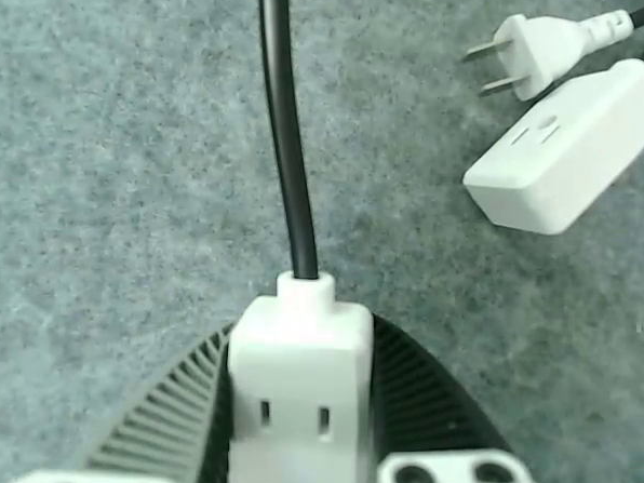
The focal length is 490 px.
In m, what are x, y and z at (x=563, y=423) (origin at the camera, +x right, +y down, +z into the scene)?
(0.068, 0.051, 0.141)

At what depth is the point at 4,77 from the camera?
11.2cm

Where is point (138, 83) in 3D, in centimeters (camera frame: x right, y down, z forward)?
(-4.3, -3.7, 11.5)

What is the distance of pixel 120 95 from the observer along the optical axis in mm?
115

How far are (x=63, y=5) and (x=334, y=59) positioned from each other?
0.209 feet

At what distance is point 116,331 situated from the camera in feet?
0.399

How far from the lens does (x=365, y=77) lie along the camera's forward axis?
4.79 inches

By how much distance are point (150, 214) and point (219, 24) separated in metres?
0.048

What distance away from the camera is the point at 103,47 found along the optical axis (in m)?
0.113

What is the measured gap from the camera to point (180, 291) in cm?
12.1

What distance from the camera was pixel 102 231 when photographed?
0.385 ft

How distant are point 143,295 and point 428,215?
7.5 cm

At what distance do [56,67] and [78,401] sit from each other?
8.0 centimetres

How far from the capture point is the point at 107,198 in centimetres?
11.7
